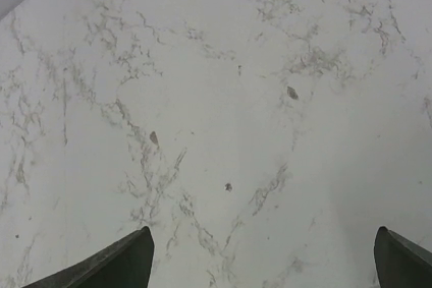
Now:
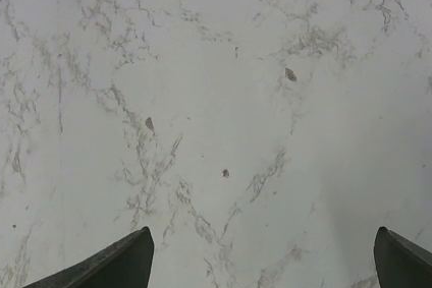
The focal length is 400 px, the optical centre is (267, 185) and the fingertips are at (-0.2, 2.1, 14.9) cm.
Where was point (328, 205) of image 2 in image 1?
[329, 218]
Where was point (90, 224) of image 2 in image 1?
[93, 235]
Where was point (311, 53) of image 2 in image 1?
[312, 72]
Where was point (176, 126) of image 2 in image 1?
[180, 140]
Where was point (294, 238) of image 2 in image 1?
[296, 251]
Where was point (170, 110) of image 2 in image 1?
[174, 125]
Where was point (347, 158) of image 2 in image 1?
[347, 174]
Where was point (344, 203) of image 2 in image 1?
[344, 217]
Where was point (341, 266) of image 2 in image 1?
[341, 278]
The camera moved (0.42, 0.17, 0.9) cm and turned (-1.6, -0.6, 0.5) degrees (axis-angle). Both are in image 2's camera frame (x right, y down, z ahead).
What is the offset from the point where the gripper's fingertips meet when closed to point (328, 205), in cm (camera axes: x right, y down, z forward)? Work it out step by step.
Match in image 1: (329, 218)
Lens distortion: small
With the camera's turn undone = (329, 218) rotated by (1.6, 0.6, -0.5) degrees = (333, 206)
Shift in x = 333 - 328 = 5 px, too small to triangulate
Estimated depth ~ 23.4 cm
Right of the camera = (x - centre x) * depth / focal length = (328 - 267) * 23.4 / 400 = 3.6 cm
Down from the camera = (y - centre y) * depth / focal length = (205 - 185) * 23.4 / 400 = 1.2 cm
Offset = (right, down, depth) - fingertips = (3.6, 1.2, 23.4) - (-0.2, 2.1, 14.9) = (3.8, -0.9, 8.5) cm
Is that point where the fingertips would close? no
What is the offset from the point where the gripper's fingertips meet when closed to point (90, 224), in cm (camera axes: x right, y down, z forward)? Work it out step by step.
Match in image 1: (93, 235)
Lens distortion: small
With the camera's turn undone = (93, 235) rotated by (1.6, 0.6, -0.5) degrees = (99, 225)
Shift in x = 99 - 90 = 9 px, too small to triangulate
Estimated depth ~ 33.3 cm
Right of the camera ~ -14.9 cm
Down from the camera ~ 3.3 cm
Offset = (right, down, depth) - fingertips = (-14.9, 3.3, 33.3) - (-0.2, 2.1, 14.9) = (-14.7, 1.2, 18.4) cm
Is that point where the fingertips would close? no
